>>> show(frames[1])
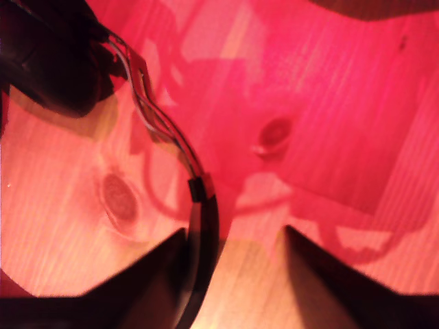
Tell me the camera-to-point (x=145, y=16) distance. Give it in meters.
0.163
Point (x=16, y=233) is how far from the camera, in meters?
0.176
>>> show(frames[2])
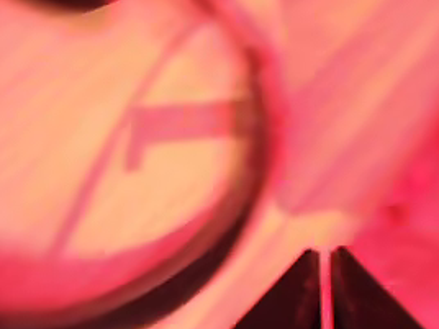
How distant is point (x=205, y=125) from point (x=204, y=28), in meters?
0.043
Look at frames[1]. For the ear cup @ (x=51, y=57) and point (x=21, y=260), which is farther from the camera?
point (x=21, y=260)
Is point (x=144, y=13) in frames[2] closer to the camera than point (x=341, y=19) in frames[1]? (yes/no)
no
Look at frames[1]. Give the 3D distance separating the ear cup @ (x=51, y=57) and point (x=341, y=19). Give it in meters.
0.130
